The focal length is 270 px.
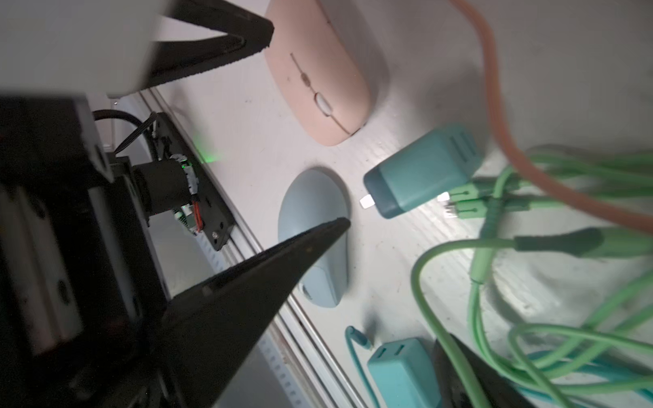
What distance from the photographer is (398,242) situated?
0.187 metres

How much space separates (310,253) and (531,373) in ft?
0.403

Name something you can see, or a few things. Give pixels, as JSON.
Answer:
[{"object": "green cable", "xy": [462, 242]}]

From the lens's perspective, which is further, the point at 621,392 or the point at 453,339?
the point at 621,392

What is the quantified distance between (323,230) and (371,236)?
0.104 m

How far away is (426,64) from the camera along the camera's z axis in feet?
0.469

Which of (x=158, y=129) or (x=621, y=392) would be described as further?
(x=158, y=129)

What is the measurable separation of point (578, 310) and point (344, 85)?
152 mm

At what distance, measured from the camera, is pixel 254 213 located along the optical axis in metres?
0.288

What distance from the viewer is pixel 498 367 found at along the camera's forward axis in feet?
0.480

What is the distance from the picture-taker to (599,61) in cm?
10.8

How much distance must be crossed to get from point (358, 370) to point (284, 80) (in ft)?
0.732

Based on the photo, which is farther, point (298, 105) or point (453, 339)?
point (298, 105)

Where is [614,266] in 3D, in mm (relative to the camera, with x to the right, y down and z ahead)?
(118, 24, 125)

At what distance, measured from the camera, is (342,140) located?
179 millimetres

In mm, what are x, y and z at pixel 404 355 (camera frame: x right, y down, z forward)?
(51, 94, 191)

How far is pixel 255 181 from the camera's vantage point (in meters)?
0.269

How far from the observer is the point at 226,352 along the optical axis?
71 mm
